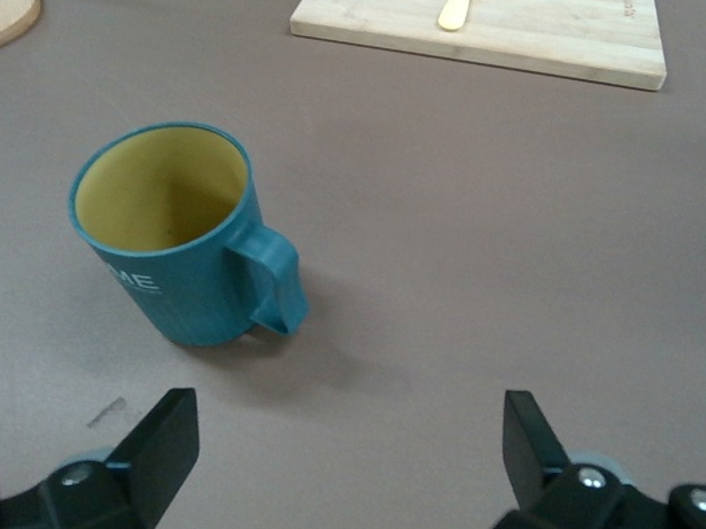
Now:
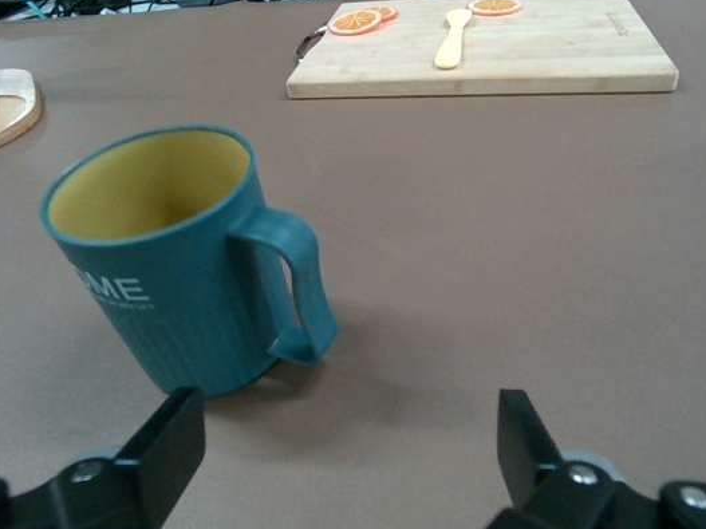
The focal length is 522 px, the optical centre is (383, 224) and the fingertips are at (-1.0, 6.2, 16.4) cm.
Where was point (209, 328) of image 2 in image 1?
[205, 307]
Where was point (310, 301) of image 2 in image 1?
[287, 297]
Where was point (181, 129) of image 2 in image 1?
[187, 122]
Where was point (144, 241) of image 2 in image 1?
[157, 256]
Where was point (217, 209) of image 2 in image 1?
[217, 232]
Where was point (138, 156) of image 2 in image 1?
[149, 146]
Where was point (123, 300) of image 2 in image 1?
[137, 286]
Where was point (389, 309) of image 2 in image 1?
[357, 285]
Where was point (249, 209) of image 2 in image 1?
[245, 224]
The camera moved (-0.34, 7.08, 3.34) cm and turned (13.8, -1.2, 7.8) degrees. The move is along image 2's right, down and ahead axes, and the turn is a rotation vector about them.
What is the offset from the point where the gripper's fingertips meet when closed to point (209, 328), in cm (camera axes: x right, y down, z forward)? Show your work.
Match in image 1: (205, 307)
Lens distortion: small
Without the rotation = (205, 307) rotated by (-13.8, 1.2, -7.8) degrees = (227, 468)
Parallax in y = 468 - 328 = 140 px
Pixels from centre = 468 - 224 = 244 px
Depth = (focal length * move down - pixels from centre * move ahead) / parallax = (522 * 7.08 - 244 * 3.34) / 140 = (3695.76 - 814.96) / 140 = 2880.8 / 140 = 20.6 cm
Right of the camera = (x - centre x) * depth / focal length = (209 - 383) * 20.6 / 522 = -6.9 cm
Down from the camera = (y - centre y) * depth / focal length = (328 - 224) * 20.6 / 522 = 4.1 cm
From the fingertips = (right, down, depth) - fingertips = (-6.9, 4.1, 20.6) - (-1.0, 6.2, 16.4) = (-5.9, -2.1, 4.2) cm
Between the fingers? no
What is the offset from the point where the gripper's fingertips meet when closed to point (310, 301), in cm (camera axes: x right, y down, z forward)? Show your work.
Match in image 1: (287, 297)
Lens distortion: small
Without the rotation = (287, 297) rotated by (-13.8, 1.2, -7.8) degrees = (312, 444)
Parallax in y = 444 - 301 = 143 px
Pixels from centre = 444 - 224 = 220 px
Depth = (focal length * move down - pixels from centre * move ahead) / parallax = (522 * 7.08 - 220 * 3.34) / 143 = (3695.76 - 734.8) / 143 = 2960.96 / 143 = 20.7 cm
Right of the camera = (x - centre x) * depth / focal length = (310 - 383) * 20.7 / 522 = -2.9 cm
Down from the camera = (y - centre y) * depth / focal length = (301 - 224) * 20.7 / 522 = 3.1 cm
From the fingertips = (right, down, depth) - fingertips = (-2.9, 3.1, 20.7) - (-1.0, 6.2, 16.4) = (-1.9, -3.1, 4.3) cm
Between the fingers? no
